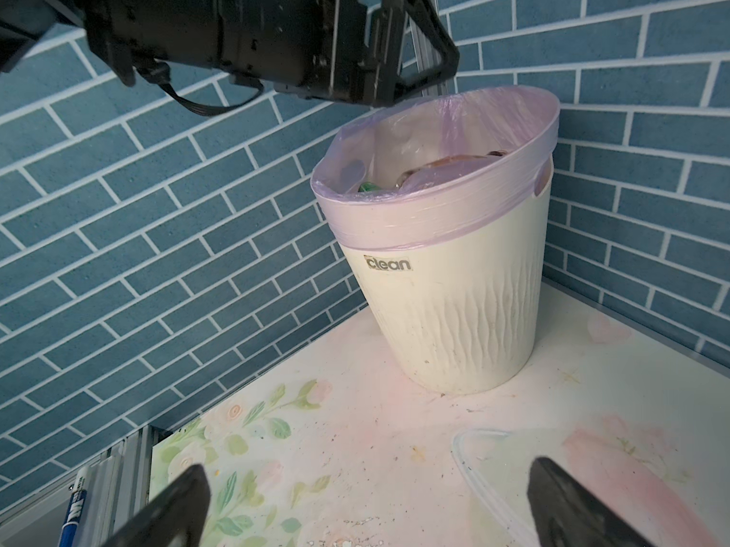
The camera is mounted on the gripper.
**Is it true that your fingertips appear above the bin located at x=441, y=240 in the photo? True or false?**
False.

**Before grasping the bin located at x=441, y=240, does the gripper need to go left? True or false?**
false

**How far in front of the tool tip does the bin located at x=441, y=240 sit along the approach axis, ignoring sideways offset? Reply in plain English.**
The bin located at x=441, y=240 lies ahead of the gripper tips, along the gripper axis, by 216 mm.

